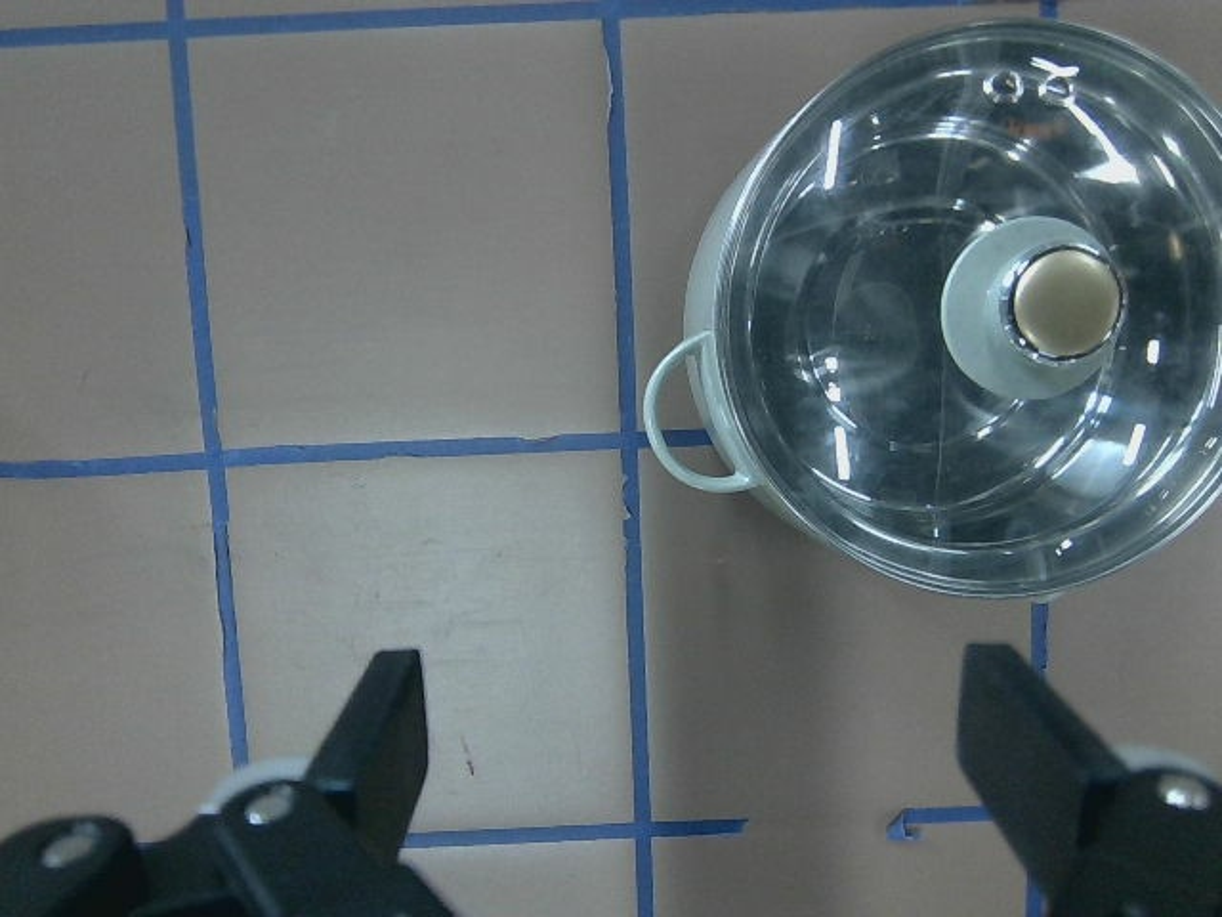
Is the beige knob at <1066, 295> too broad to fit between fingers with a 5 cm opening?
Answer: no
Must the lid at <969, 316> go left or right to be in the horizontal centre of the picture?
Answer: left
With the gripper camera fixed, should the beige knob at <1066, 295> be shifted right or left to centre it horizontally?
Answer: left
